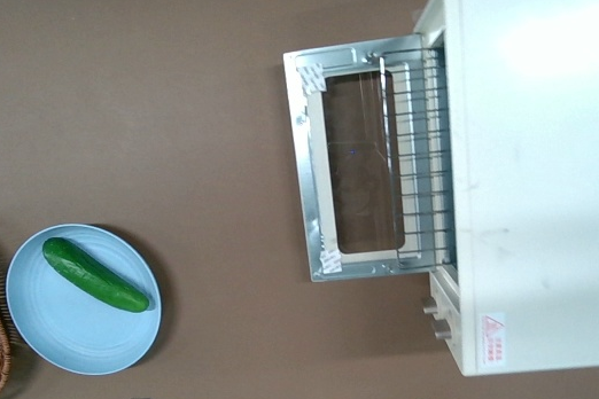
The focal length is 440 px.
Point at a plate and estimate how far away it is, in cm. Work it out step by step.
Pixel: (86, 336)
Edges: (26, 242), (141, 356)
Apparent span = √((141 - 26)² + (356 - 242)²) = 162 px
True span ≈ 22.4 cm
Depth = focal length · true span / apparent span = 440 · 22.4 / 162 = 60.8 cm
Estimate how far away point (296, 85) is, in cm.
53.3
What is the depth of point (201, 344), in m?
0.655
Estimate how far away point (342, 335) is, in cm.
64.4
